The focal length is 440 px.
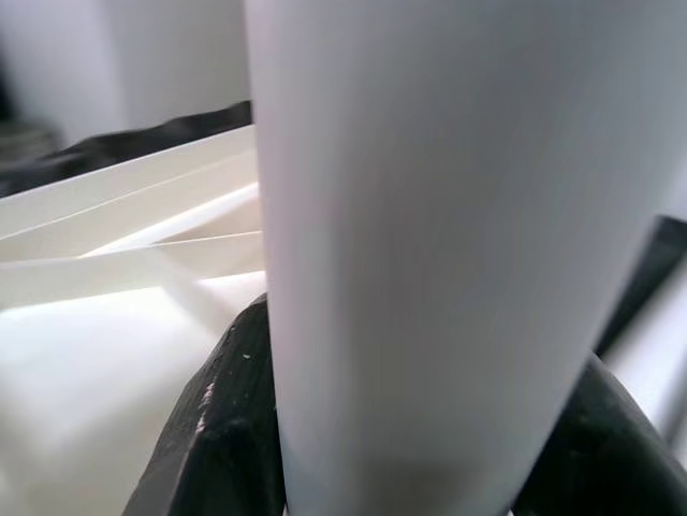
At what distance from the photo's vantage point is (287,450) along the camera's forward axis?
6.2cm

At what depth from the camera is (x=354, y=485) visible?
2.29 inches

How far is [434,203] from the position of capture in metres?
0.047

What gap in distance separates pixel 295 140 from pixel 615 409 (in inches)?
2.23

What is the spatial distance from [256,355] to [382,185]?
0.033 metres

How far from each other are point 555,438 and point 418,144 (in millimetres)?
46

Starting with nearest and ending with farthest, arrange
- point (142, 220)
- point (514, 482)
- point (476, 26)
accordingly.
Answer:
point (476, 26) → point (514, 482) → point (142, 220)

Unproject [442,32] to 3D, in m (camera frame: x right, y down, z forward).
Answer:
(0.009, -0.021, 0.041)

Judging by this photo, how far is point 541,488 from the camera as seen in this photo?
0.201 feet

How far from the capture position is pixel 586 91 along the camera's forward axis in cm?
4.3

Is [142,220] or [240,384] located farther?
[142,220]

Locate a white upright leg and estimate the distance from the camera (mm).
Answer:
(429, 215), 48 mm

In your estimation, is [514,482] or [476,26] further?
[514,482]

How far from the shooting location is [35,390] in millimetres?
194

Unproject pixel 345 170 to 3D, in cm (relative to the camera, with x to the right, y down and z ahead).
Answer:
(0.0, -0.9, 4.9)

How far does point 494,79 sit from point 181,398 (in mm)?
58

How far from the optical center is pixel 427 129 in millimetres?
44

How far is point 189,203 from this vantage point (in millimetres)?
349
